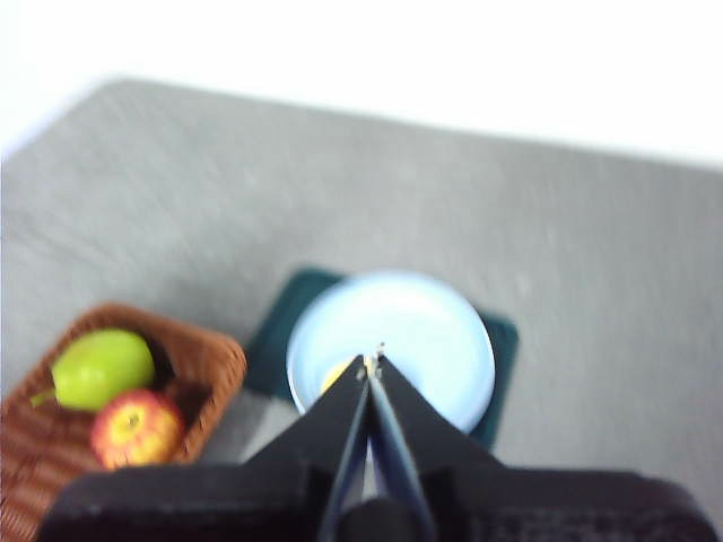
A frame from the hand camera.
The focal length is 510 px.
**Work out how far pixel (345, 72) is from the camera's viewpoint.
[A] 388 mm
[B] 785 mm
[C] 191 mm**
B

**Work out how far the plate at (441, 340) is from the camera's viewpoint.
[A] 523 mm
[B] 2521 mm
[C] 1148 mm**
A

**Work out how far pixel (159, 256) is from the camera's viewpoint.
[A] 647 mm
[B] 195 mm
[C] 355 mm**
A

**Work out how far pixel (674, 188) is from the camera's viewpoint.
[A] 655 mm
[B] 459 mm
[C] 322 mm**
A

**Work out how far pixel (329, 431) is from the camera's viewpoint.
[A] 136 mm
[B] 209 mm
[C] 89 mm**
C

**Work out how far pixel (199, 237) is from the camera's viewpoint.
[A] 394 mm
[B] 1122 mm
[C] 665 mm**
C

